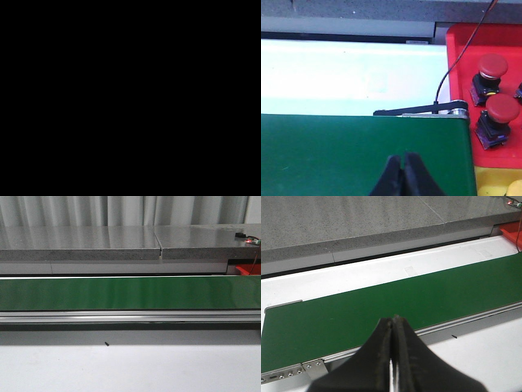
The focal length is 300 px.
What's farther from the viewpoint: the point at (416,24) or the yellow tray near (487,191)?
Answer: The point at (416,24)
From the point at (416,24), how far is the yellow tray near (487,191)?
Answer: 27.9 cm
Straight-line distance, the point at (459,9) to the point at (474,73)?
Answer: 10.2 cm
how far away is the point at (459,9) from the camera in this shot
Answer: 44.2 cm
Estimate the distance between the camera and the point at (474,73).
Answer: 46.8 cm
